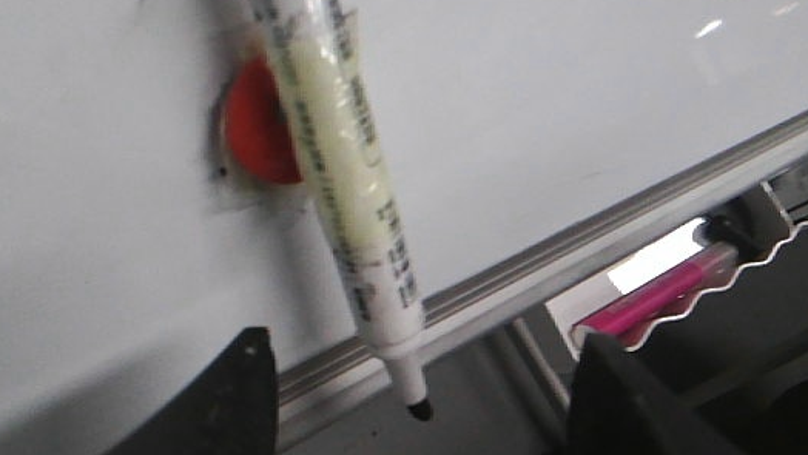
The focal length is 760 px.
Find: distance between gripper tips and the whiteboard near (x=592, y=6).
About 122 mm.
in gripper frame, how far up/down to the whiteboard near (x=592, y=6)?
Up by 41 mm.
